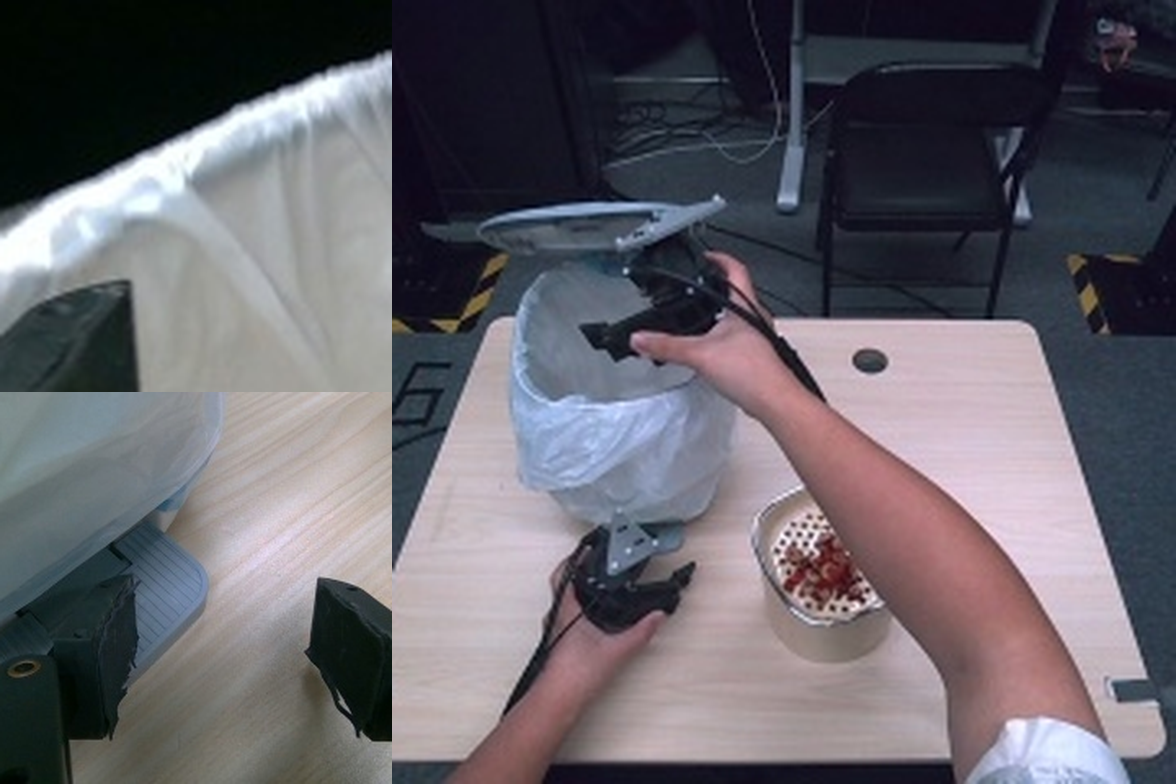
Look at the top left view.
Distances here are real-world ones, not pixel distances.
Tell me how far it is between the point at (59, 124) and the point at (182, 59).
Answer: Just about 18.7 cm.
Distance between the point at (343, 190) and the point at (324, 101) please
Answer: Roughly 2.4 cm in a straight line.
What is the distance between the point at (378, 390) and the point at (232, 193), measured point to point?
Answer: Roughly 10.4 cm.
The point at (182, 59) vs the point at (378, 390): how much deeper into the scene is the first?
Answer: 87.6 cm, approximately.
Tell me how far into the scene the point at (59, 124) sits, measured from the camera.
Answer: I'd say 117.9 cm.
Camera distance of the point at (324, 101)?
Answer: Around 19.9 cm.
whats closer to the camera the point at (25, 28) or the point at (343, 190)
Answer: Should be the point at (343, 190).
